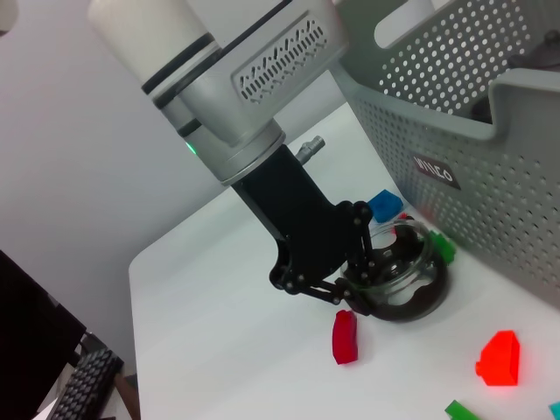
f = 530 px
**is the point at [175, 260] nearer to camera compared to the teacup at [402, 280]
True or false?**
False.

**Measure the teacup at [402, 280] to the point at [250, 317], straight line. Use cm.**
19.3 centimetres.

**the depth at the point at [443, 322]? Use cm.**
39.5 centimetres.

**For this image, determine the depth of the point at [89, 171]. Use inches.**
30.7 inches.

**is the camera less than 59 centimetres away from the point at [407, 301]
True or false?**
True.

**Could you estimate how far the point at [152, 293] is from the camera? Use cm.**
69.0 centimetres.

